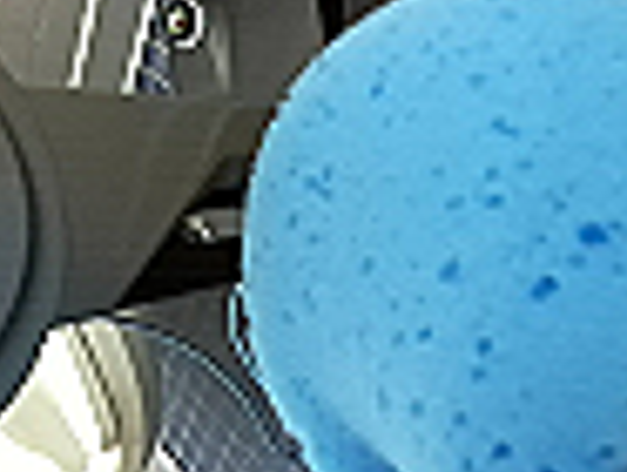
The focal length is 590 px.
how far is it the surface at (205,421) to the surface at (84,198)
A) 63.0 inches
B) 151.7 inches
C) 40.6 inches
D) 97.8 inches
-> C
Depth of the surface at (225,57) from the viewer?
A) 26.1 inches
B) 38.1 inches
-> A
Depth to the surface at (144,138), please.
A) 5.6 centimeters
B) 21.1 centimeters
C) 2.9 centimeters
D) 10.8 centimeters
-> B
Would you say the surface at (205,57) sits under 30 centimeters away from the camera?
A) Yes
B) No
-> B
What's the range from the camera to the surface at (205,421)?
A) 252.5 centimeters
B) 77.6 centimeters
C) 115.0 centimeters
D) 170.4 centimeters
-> C
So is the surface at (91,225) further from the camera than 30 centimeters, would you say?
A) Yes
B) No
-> B
